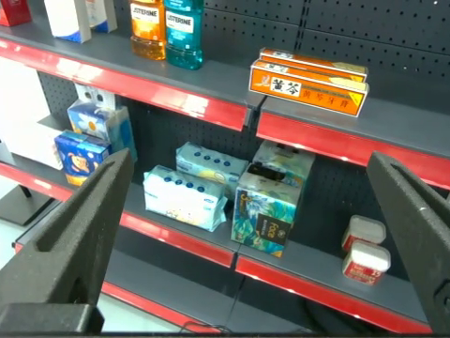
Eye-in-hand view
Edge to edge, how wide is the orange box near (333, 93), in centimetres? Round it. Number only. 5
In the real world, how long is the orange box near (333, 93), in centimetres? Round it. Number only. 18
